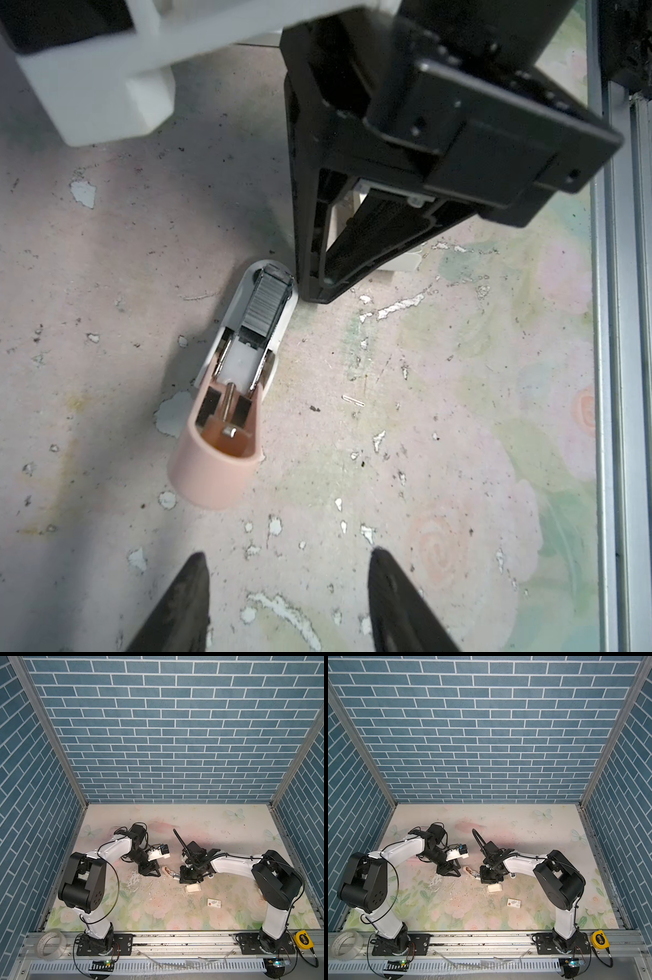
Find the gripper displacement, left-right and up-down in the camera view, that aligns it with the stapler at pixel (x=217, y=469).
Left 1.7cm, then up 2.1cm.
Ignoring left-right and up-down, how far ahead of the fingers along the approach axis is the grey staple strip at pixel (x=266, y=299)?
9.9cm.
I'm trying to aim at the grey staple strip at pixel (x=266, y=299) — tell me the sideways and up/down shift.
Left 0.8cm, then up 3.4cm.
how far in front of the tool tip is the stapler at pixel (x=217, y=469), along the approach
1.1cm.
